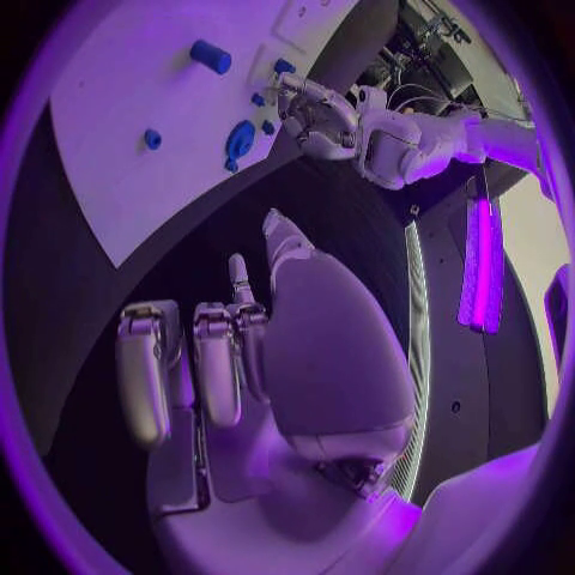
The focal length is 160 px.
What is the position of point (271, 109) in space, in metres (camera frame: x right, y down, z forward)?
(-0.022, -0.266, 0.232)

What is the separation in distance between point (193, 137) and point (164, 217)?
0.357ft

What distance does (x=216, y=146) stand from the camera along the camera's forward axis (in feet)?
0.65

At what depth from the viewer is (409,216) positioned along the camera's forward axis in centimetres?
222.9

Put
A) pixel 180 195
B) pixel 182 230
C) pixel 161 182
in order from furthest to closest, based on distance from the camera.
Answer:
pixel 182 230, pixel 180 195, pixel 161 182

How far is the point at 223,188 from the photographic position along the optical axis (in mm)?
330

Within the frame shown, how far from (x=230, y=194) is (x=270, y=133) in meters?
0.17

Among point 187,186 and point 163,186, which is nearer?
point 163,186

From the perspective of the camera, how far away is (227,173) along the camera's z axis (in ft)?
0.91

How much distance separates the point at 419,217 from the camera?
212.9cm

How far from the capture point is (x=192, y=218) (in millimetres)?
299

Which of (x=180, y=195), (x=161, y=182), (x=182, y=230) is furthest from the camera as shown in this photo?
(x=182, y=230)

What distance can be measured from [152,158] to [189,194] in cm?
11.2

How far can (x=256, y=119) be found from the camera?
225 millimetres

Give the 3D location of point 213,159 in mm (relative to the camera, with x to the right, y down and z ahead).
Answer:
(-111, -164, 215)

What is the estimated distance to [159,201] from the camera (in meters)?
0.17

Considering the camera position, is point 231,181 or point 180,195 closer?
point 180,195

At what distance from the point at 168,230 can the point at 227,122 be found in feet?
0.59

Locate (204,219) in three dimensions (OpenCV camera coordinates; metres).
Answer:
(-0.188, -0.129, 0.346)

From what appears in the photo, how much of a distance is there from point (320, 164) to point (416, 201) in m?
2.09

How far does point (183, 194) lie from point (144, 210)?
7.3 centimetres

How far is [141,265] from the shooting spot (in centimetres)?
21.9

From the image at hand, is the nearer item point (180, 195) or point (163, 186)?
point (163, 186)
